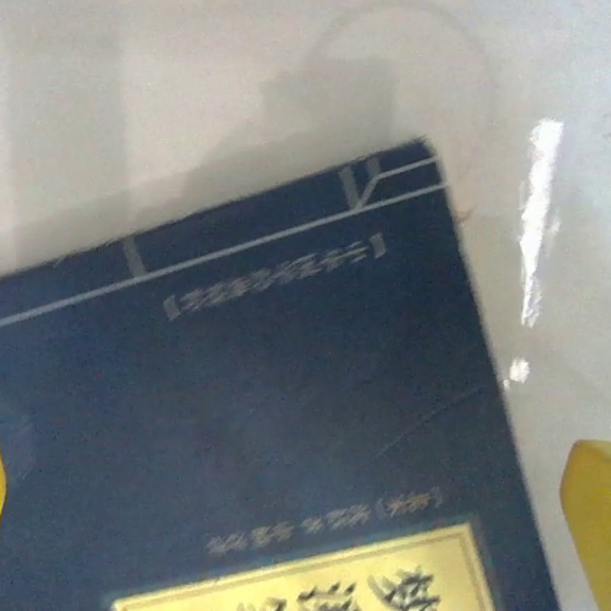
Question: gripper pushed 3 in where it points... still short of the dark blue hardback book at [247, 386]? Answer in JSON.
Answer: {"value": false}

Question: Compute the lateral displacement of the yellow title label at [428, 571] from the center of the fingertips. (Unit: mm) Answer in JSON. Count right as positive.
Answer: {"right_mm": 34}

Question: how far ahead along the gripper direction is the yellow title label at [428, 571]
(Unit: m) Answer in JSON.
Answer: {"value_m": 0.017}

